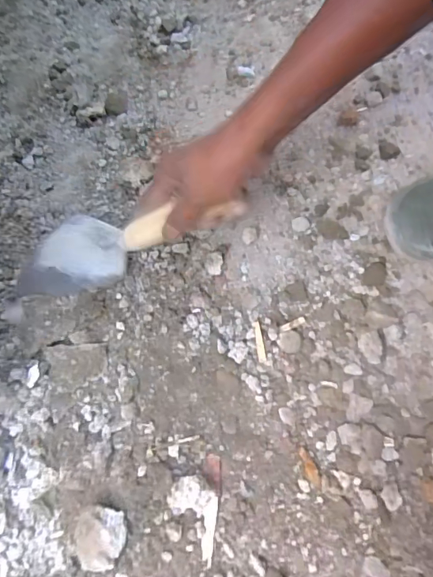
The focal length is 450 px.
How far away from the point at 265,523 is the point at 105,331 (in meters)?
0.247

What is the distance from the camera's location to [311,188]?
21.23 inches

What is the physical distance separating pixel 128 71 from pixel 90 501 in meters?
0.506

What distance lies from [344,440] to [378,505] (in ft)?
0.213

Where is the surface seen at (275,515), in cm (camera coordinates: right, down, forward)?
(5.8, 21.1, 48.0)

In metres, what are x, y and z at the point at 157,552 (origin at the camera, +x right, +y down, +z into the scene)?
(-0.052, 0.235, 0.472)

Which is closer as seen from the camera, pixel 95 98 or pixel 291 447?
pixel 291 447

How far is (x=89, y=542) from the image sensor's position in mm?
461

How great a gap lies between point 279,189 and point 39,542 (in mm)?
439

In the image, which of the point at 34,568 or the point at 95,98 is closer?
the point at 34,568

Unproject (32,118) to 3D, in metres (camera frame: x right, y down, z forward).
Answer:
(-0.243, -0.227, 0.577)

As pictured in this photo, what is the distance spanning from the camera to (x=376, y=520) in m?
0.472

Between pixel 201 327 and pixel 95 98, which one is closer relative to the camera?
pixel 201 327

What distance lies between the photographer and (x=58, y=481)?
499 millimetres

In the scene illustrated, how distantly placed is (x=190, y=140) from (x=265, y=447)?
1.217 ft

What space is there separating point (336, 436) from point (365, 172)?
299mm

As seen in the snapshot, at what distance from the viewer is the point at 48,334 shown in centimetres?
50.9

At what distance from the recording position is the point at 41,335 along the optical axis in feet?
1.665

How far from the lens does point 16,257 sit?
53.6 cm

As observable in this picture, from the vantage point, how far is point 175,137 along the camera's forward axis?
1.866 feet

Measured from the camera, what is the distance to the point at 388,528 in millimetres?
469
